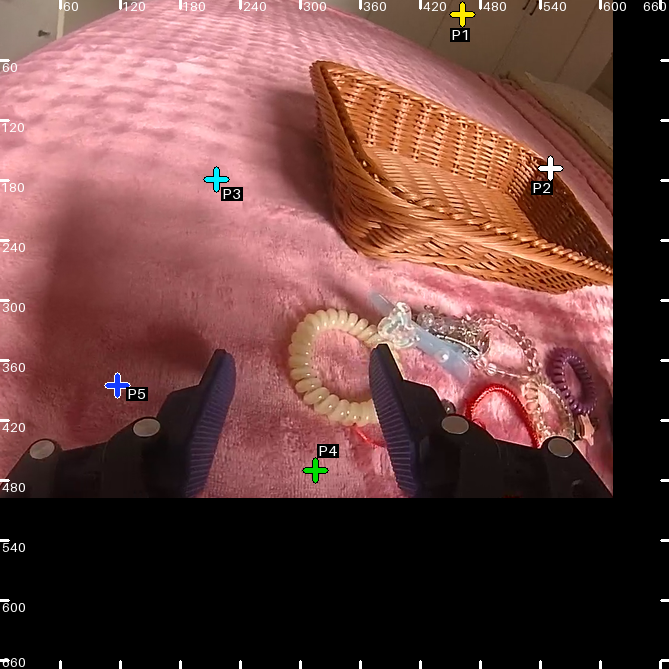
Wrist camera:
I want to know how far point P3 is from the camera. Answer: approx. 21.4cm
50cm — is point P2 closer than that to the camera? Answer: yes
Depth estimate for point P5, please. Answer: approx. 11.4cm
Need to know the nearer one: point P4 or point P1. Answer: point P4
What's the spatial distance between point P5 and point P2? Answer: approx. 43.0cm
